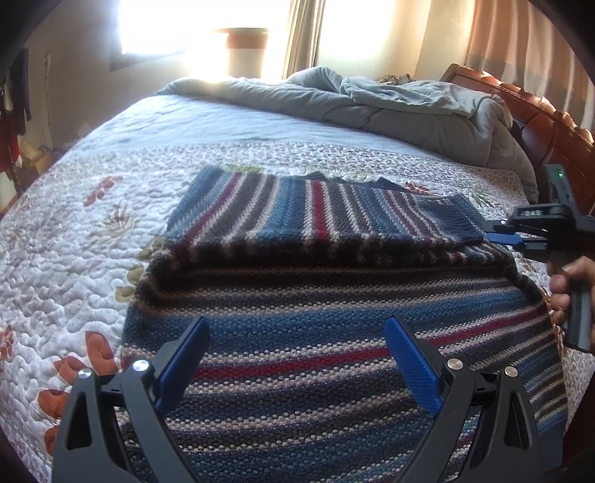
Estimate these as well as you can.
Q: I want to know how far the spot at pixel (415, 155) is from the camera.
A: 0.570m
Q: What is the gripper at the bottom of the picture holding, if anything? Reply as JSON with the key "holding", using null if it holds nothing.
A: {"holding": null}
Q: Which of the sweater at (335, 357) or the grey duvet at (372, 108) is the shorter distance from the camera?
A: the sweater
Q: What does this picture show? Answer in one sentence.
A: A striped knitted garment lies partly folded on a bed with a floral quilt, with an open gripper in front of it and another hand-held gripper at the right.
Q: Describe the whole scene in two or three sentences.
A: A knitted garment with blue, dark, pale and red stripes is spread on a bed, with its far part folded over. The bed has a white quilt with a flower pattern, and a rumpled greyish duvet is pushed towards the wooden headboard. Bright light comes in from a window at the back, and a person's hand holds a black gripper at the right edge.
